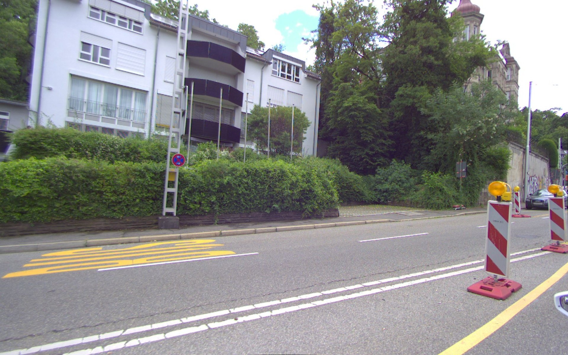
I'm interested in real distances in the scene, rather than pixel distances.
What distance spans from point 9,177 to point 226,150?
10329 millimetres

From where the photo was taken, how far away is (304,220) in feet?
37.8

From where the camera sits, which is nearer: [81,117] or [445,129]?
[81,117]

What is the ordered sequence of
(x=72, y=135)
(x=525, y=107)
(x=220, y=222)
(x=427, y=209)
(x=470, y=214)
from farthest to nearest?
(x=525, y=107), (x=427, y=209), (x=470, y=214), (x=72, y=135), (x=220, y=222)

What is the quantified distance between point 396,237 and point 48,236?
948 cm

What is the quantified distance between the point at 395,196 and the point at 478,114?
24.5ft

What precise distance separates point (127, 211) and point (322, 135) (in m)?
26.5

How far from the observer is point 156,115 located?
69.3 ft

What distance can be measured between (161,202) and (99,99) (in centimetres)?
1398

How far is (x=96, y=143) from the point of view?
13.7 metres

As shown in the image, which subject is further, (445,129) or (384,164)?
(384,164)

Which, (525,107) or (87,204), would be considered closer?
(87,204)

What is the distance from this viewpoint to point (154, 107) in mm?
21022

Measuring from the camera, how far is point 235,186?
36.8 ft

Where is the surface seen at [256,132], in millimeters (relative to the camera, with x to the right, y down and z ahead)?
(-1988, -2968, 19159)

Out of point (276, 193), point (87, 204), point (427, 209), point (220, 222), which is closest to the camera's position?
point (87, 204)

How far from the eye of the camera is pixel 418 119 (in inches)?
917

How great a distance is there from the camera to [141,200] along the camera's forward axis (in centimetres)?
965

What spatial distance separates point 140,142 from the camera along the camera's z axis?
14.8 m

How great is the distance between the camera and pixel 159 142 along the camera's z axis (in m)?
15.1

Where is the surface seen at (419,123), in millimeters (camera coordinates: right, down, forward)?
(10680, -4360, 23402)

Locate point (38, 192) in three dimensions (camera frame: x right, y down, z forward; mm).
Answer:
(-7140, 344, 8384)

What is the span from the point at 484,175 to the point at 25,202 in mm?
25257
